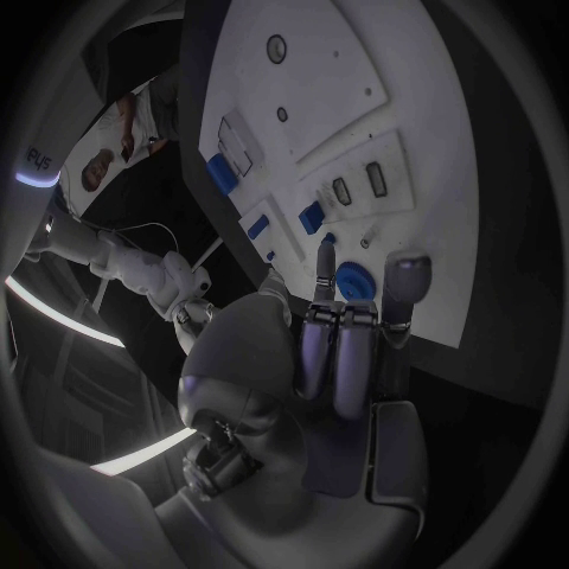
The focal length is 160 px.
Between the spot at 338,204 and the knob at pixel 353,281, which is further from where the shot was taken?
The knob at pixel 353,281, I'd say.
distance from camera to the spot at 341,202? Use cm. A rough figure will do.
About 15 centimetres from the camera.
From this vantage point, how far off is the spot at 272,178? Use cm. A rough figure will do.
21 centimetres, roughly.
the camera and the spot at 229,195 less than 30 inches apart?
Yes
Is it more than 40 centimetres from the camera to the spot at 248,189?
No
